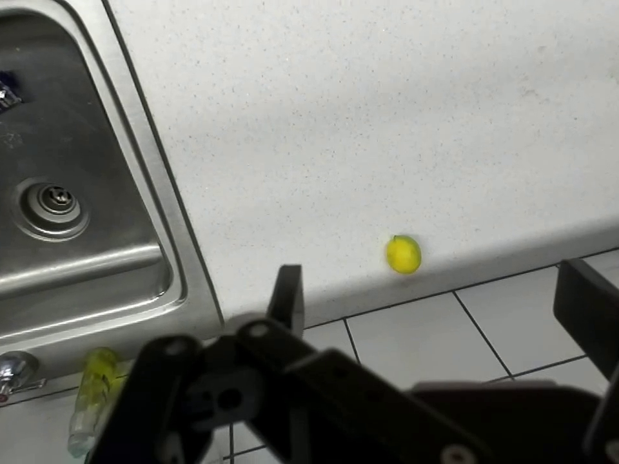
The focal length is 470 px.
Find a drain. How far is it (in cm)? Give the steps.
Position in the image: (51, 213)
Endpoints: (47, 239), (55, 184)
Size in pixels = √((55 − 47)² + (239 − 184)²) = 56 px
Actual size ≈ 9.2 cm
Distance from the camera = focal length × actual size / size in pixels = 470 × 9.2 / 56 = 77.2 cm
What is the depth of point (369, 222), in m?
0.739
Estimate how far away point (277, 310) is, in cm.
12.7
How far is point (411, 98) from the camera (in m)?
0.654
